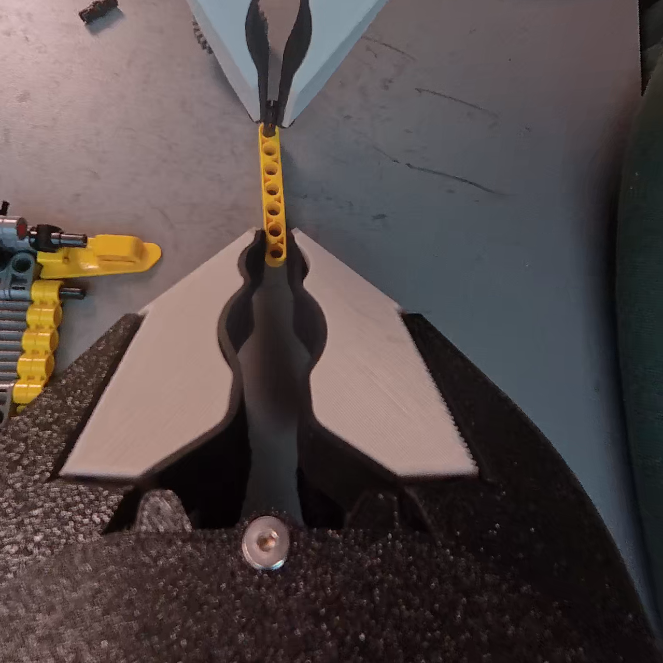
1. From this vantage point, how far off is the point at <116, 353>? No need to be exact.
From the lens, the point at <116, 353> is about 8 cm away.
2. What's the depth of the point at <525, 132> in this frame? No need to be exact.
The distance from the camera to the point at <525, 132> is 18 cm.
3. Tell me how far into the scene the point at <386, 169> sits, measured from the camera. No need to be exact.
Measured from the camera, the point at <386, 169> is 17 cm away.
4. If I'm looking through this camera, how far away is the point at <155, 304>? No need to be exact.
The scene depth at the point at <155, 304> is 9 cm.
